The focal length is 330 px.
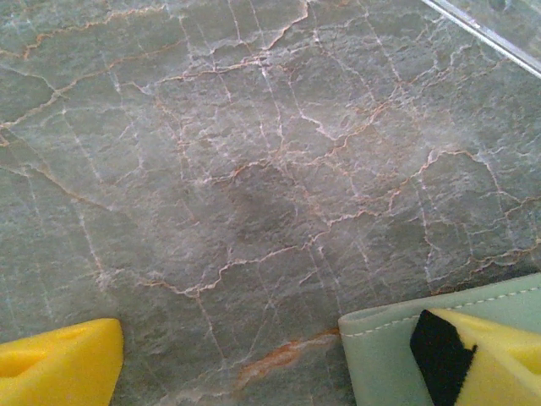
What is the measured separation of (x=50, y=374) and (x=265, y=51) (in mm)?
95

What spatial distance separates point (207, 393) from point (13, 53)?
4.42 inches

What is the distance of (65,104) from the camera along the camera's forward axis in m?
0.094

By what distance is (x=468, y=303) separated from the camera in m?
0.092

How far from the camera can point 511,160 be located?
0.103 m

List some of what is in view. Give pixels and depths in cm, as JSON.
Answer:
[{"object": "card holder", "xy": [380, 356], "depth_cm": 9.3}]

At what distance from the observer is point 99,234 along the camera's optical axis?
95 mm

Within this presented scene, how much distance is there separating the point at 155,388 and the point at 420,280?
8.6cm

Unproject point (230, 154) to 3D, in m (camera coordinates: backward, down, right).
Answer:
(-0.097, -0.014, -0.011)

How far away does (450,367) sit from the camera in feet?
0.258

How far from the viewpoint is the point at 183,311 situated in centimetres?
9.7

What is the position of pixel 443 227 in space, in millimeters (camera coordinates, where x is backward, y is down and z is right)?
(-102, 7, 55)

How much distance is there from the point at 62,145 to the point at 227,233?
53 mm

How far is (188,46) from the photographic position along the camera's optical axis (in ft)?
0.315

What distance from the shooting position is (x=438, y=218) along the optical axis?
4.00 inches
